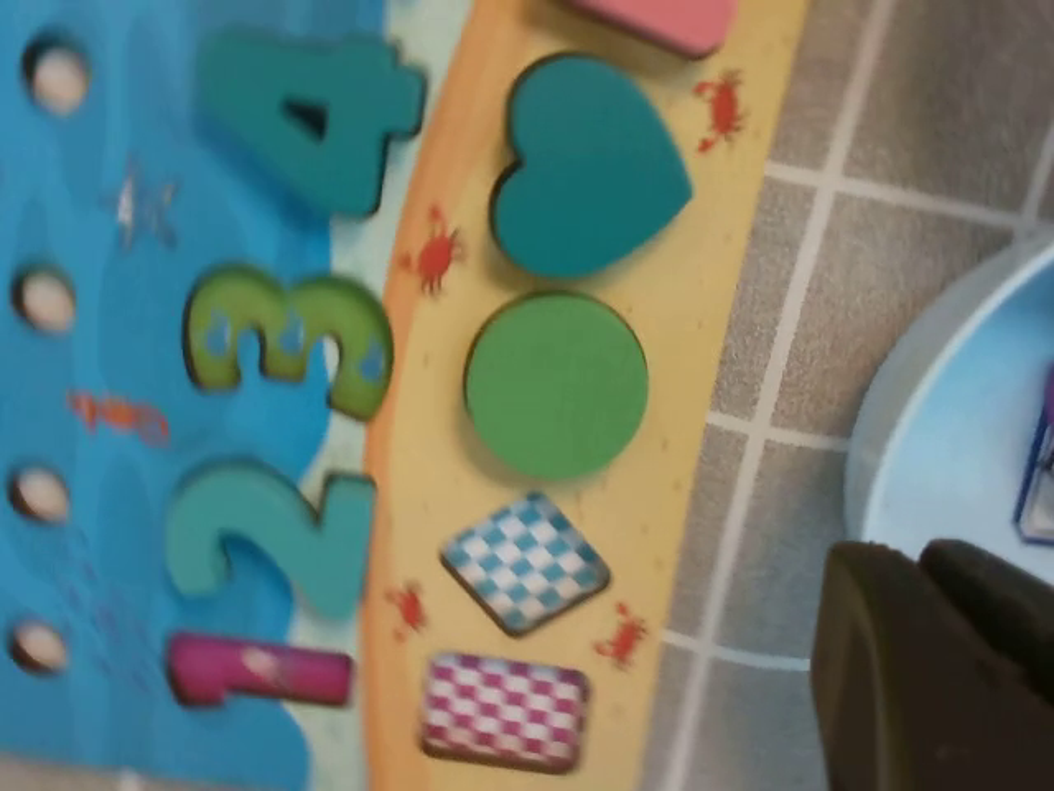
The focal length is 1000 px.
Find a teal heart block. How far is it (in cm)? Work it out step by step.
Pixel: (598, 182)
Edge pixels: (520, 80), (624, 256)
Size in the image = √((624 − 520)² + (256 − 80)²) = 204 px
Physical size ≈ 3.4 cm
Distance from the camera = focal length × physical size ÷ size in the image = 1000 × 3.4 ÷ 204 = 16.7 cm
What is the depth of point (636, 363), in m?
0.178
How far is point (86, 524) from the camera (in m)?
0.196
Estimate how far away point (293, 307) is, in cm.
18.5
